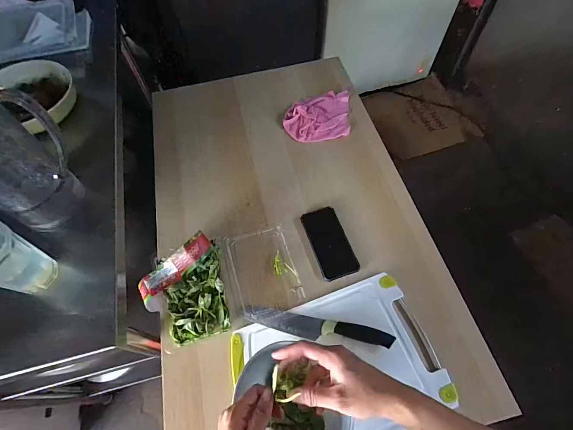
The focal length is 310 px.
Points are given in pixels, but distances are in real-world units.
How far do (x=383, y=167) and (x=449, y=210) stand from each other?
1.344 metres

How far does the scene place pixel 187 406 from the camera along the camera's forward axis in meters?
0.556

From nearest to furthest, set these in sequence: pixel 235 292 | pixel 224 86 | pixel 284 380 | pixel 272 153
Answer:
1. pixel 284 380
2. pixel 235 292
3. pixel 272 153
4. pixel 224 86

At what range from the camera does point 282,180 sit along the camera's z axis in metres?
0.794

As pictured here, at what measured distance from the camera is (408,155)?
6.625 feet

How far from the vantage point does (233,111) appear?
93.4 centimetres

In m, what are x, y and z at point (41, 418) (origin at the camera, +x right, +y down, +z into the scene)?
(-0.739, 0.612, 0.945)

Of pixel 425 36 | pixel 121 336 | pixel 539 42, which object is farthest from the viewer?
pixel 425 36

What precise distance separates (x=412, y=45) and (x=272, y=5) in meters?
0.905

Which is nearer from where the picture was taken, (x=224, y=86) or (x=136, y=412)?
(x=224, y=86)

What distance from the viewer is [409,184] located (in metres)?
2.067

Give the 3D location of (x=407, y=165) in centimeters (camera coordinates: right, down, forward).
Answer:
(78.7, -31.7, 203.0)

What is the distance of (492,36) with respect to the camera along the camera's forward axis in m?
1.721

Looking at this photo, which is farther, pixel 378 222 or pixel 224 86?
pixel 224 86

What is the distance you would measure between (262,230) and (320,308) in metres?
0.213

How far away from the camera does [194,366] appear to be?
580mm

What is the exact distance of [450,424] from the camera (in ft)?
1.061

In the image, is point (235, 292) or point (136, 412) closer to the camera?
point (235, 292)

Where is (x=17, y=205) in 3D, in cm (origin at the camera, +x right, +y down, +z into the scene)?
(-42.5, -1.5, 49.5)

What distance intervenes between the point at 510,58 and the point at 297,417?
6.595 feet

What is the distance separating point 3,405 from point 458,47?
8.437ft

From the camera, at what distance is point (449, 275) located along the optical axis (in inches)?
25.55

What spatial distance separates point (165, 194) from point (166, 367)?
40.1 cm
